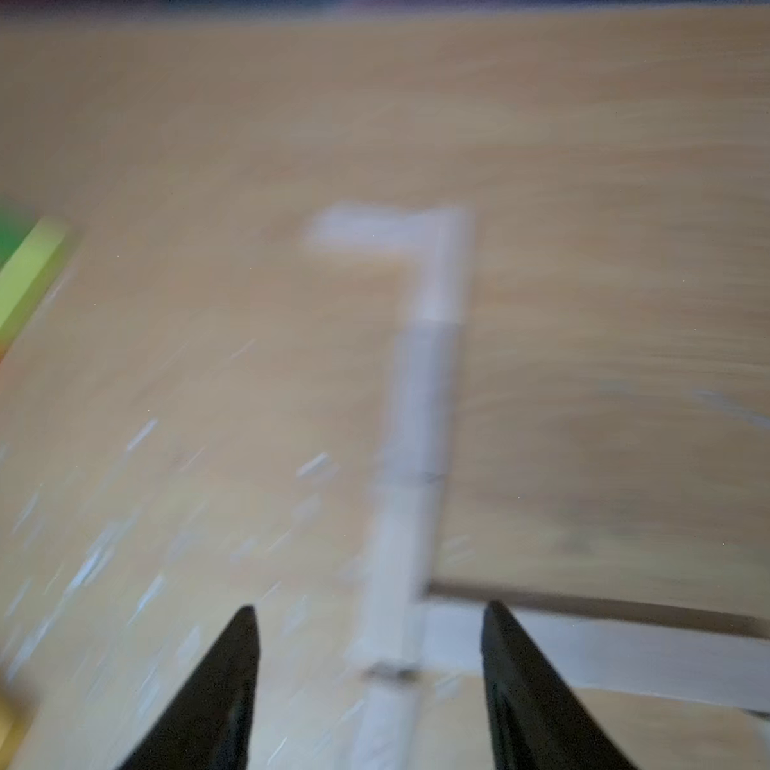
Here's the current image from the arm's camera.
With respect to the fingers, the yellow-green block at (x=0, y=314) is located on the left.
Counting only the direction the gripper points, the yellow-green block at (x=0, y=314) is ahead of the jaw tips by 9.6 inches.
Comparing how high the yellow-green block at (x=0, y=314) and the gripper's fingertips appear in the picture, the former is higher.
